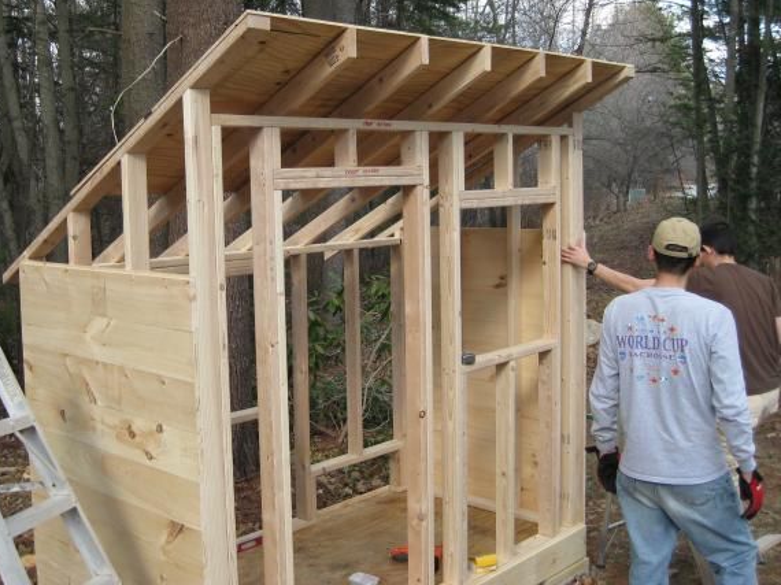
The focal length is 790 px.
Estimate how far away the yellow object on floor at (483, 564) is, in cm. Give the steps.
Edges: (472, 563), (497, 563)
True span ≈ 12.6 cm
Span in the image = 497 - 472 = 25 px
Distance from the camera = focal length × true span / span in the image = 790 × 12.6 / 25 = 398.2 cm
